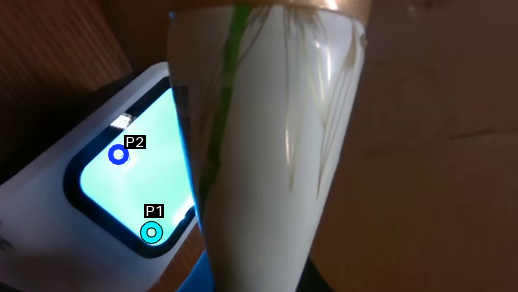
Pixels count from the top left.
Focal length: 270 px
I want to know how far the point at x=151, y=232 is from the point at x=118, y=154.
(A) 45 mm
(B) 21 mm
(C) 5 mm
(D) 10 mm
(A) 45 mm
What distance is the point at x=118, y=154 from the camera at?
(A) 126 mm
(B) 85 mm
(A) 126 mm
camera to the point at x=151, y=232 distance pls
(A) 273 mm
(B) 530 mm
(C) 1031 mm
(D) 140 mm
(D) 140 mm
